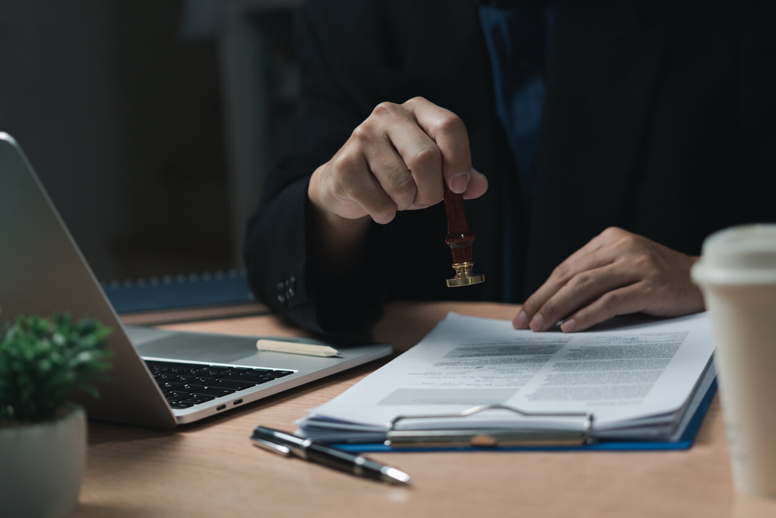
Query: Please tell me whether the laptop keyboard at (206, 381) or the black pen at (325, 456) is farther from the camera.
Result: I think the laptop keyboard.
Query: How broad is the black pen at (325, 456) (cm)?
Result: About 1.0 cm across.
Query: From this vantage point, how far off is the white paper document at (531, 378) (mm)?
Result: 638 mm or so.
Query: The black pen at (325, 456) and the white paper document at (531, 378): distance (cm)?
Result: Best guess: 14.3 cm.
